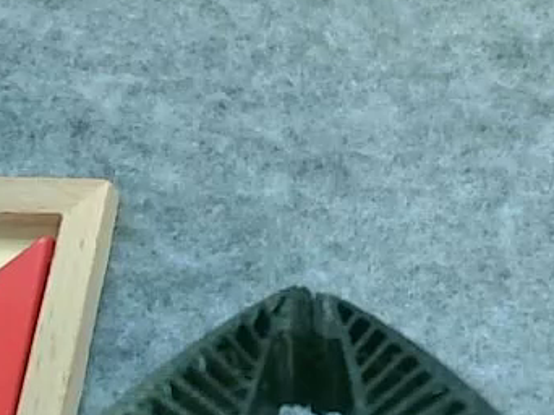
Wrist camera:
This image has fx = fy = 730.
What's the distance to the spot at (441, 399) from the camera position, in cm?
Answer:
9.6cm
What's the distance to the spot at (67, 321) from the camera position, in cm?
Answer:
16.8cm
What's the distance to the spot at (20, 281) from the camera position, in cm?
Answer:
17.3cm
What's the distance to the spot at (89, 281) from the camera position, in cm?
Answer:
17.3cm
What's the distance to the spot at (17, 221) from the camera position, in cm?
Answer:
18.4cm
What's the distance to the spot at (128, 93) from the camera position, in cm?
Answer:
20.1cm
For this image, determine the depth of the spot at (21, 96). I need it in cm.
Answer:
20.4cm
